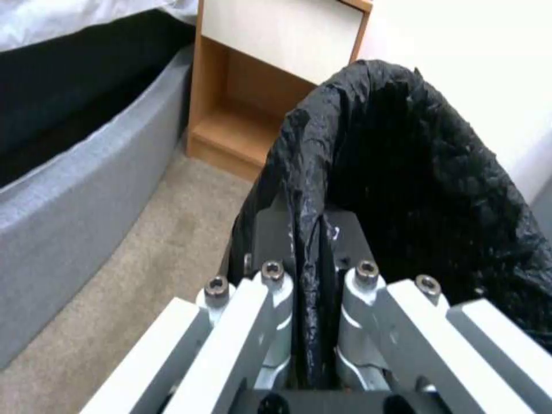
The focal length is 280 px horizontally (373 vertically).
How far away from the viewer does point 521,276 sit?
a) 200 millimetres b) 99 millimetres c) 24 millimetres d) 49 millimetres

a

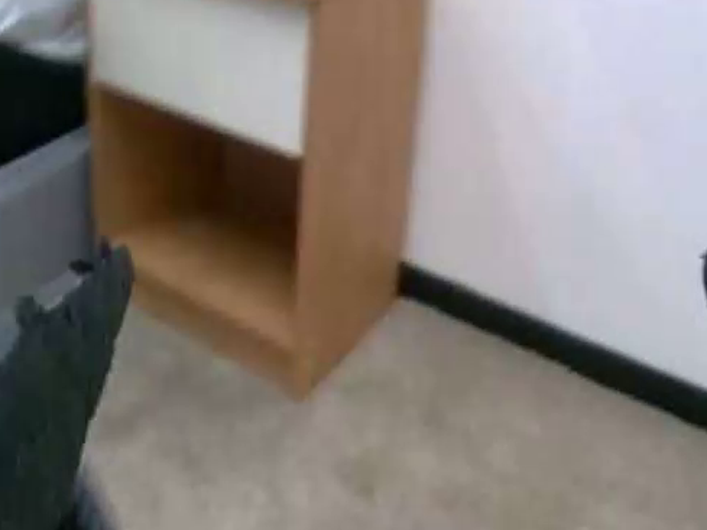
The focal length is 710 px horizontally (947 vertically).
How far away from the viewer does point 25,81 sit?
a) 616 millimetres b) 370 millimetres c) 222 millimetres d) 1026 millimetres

d

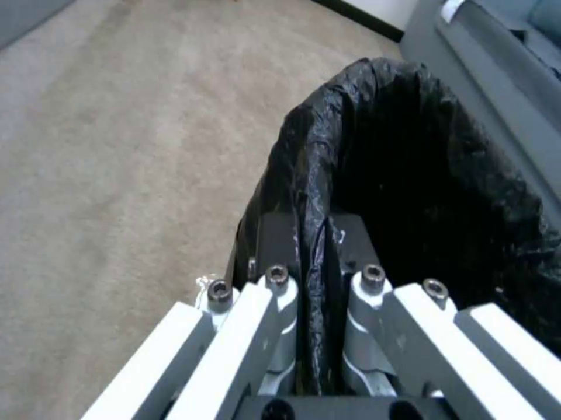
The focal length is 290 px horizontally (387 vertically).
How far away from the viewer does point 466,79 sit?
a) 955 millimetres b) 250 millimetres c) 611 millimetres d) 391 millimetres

a

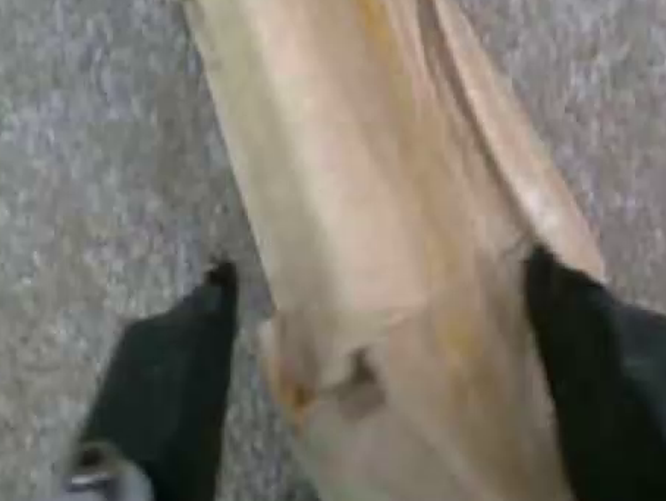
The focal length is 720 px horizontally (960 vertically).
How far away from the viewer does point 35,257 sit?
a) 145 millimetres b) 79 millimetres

a

